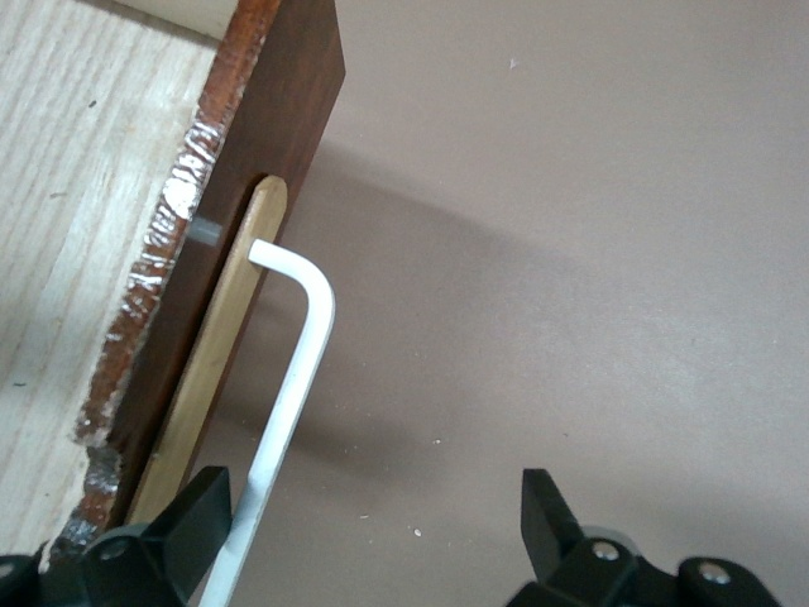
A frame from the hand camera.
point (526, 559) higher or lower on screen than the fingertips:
Lower
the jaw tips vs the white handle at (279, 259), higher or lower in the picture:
Lower
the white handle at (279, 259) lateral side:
Left
